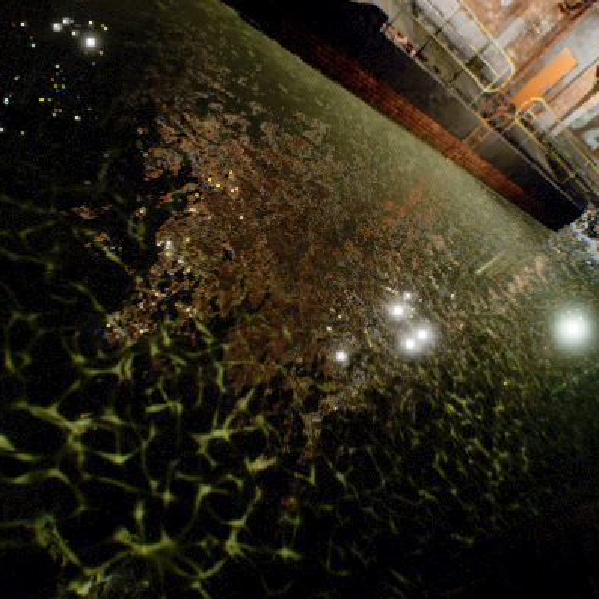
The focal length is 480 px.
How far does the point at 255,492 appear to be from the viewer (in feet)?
24.9

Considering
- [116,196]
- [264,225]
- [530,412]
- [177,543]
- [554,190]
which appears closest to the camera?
[177,543]

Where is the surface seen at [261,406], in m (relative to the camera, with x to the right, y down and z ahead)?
(-0.60, 1.77, 8.50)

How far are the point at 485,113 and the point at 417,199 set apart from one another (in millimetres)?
2885

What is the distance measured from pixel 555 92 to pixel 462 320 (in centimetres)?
804

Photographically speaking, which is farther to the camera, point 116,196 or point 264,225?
point 264,225

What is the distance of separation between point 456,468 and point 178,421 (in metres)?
6.73

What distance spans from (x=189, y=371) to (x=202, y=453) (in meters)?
1.33

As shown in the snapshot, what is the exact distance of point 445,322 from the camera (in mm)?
15381

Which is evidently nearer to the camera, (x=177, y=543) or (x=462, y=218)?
(x=177, y=543)

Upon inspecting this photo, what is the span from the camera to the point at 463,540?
31.5ft

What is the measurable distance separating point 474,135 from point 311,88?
15.0 feet

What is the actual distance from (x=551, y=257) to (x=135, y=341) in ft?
66.6

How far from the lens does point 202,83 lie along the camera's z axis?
833cm

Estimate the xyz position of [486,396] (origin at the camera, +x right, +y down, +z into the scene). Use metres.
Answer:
(5.82, 2.96, 14.78)

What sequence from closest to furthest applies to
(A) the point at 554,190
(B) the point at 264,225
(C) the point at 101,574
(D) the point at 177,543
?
(C) the point at 101,574, (D) the point at 177,543, (B) the point at 264,225, (A) the point at 554,190

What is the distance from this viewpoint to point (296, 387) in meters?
9.48

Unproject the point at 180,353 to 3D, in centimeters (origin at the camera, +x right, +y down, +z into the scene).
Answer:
(-190, 84, 828)

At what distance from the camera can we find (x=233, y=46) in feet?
25.9

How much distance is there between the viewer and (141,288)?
8327 mm

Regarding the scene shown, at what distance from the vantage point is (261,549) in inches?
281

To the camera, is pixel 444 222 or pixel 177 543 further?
pixel 444 222

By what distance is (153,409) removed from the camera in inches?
292
